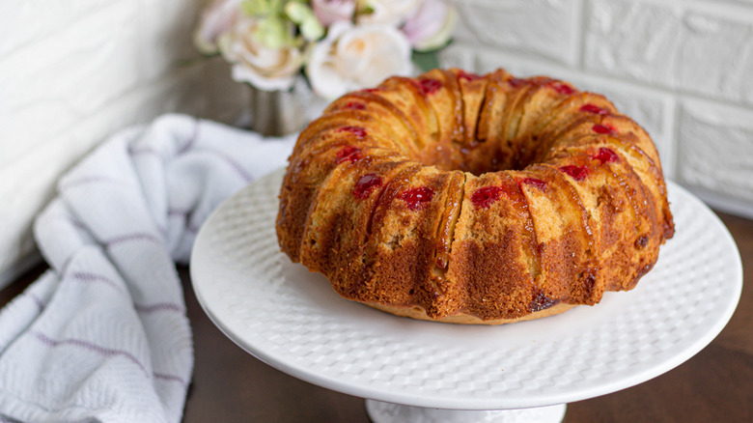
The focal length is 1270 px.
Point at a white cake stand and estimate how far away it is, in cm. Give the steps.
Pixel: (461, 352)
Opposite edges: (207, 313), (716, 332)
Size in pixels = √((716 − 207)² + (332 − 313)²) = 509 px
True size ≈ 30.0 cm
Distance from the camera = focal length × true size / size in pixels = 1270 × 30.0 / 509 = 74.9 cm
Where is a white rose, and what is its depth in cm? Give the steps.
Pixel: (357, 58)
Opposite edges: (306, 72), (409, 43)
Size in pixels = √((409 − 306)² + (72 − 43)²) = 107 px
True size ≈ 8.7 cm
Distance from the camera = focal length × true size / size in pixels = 1270 × 8.7 / 107 = 103.3 cm
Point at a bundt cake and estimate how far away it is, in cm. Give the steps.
Pixel: (473, 196)
Opposite edges: (282, 193), (667, 202)
Size in pixels = √((667 − 282)² + (202 − 193)²) = 385 px
True size ≈ 22.8 cm
Distance from the camera = focal length × true size / size in pixels = 1270 × 22.8 / 385 = 75.2 cm
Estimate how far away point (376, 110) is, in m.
0.825
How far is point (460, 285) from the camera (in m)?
0.730
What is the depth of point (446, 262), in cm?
72.5
